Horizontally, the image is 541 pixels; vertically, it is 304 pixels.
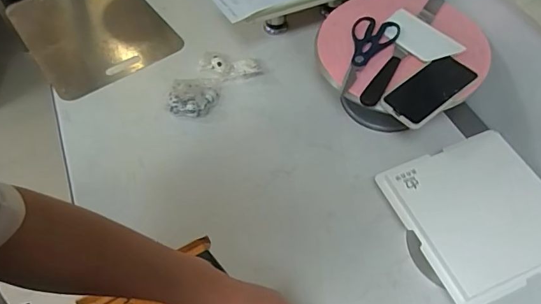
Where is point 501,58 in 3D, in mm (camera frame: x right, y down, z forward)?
(422, -170, 791)

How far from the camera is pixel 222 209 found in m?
0.772

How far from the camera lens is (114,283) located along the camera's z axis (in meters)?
0.435

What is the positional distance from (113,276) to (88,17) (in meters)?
0.865

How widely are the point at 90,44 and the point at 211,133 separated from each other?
0.454 metres

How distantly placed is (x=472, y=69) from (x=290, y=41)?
448 mm

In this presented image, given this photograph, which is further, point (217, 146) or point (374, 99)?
point (217, 146)

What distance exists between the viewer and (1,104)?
2.063 metres

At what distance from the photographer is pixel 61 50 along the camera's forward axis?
108.3cm

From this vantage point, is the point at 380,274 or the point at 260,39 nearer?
the point at 380,274

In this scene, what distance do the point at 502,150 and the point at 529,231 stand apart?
0.514 feet

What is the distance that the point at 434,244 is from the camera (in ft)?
2.087

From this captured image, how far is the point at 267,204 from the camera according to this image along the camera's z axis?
77.4 centimetres

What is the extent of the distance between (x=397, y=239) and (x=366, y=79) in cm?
27.5

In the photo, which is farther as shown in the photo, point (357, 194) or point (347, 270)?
point (357, 194)

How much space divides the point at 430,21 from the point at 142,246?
664mm

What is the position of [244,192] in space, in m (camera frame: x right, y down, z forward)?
(-0.048, 0.074, 0.788)

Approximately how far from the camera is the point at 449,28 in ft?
2.566

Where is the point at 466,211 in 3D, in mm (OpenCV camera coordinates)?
(304, 94, 667)

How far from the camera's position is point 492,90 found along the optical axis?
0.840 metres

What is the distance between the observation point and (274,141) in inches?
32.29

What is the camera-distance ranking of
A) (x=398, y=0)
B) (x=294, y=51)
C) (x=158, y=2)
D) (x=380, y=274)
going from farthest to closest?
(x=158, y=2) > (x=294, y=51) > (x=398, y=0) > (x=380, y=274)

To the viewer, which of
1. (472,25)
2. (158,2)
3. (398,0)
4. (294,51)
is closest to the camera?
(472,25)
